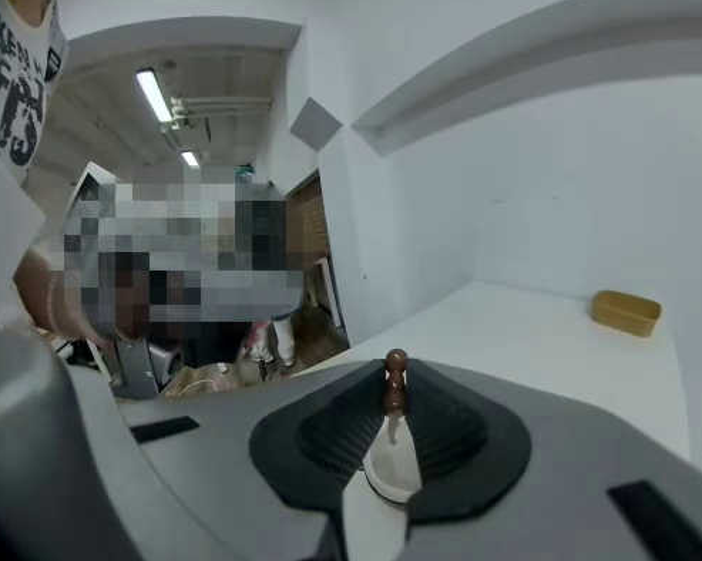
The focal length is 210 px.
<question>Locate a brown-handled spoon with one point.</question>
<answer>395,388</answer>
